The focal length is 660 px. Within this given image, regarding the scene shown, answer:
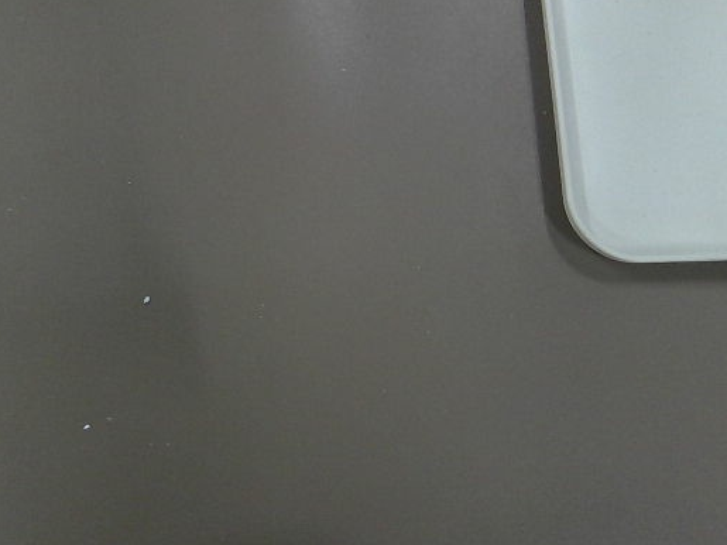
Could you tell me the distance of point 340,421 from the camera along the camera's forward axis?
0.31 meters

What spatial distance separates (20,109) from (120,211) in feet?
0.25

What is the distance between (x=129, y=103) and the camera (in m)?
0.33

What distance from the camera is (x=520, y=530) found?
1.025 feet

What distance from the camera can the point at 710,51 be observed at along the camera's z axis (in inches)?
14.67

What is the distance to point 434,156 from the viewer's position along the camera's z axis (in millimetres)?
345

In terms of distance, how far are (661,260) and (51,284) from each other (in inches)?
11.82

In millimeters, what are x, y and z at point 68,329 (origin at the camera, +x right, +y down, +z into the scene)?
(-141, 27, 309)

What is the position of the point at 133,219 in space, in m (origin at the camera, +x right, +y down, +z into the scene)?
(-0.115, -0.026, 0.322)

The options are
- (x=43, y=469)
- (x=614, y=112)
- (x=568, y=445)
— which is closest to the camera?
(x=43, y=469)

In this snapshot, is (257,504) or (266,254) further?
(266,254)

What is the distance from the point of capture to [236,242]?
325mm

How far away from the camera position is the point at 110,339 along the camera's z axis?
310mm

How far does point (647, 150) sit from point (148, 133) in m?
0.26

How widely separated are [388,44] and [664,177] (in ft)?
0.53

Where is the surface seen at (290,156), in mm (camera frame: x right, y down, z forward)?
(-38, -60, 337)

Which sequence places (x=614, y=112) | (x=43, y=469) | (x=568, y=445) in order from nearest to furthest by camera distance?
(x=43, y=469), (x=568, y=445), (x=614, y=112)

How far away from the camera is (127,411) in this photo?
0.998ft

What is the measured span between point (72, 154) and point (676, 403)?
0.33m

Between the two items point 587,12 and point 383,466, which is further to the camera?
point 587,12

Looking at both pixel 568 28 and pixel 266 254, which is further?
pixel 568 28

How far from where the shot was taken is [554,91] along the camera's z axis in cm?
35.8

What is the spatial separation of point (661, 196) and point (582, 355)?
0.314ft
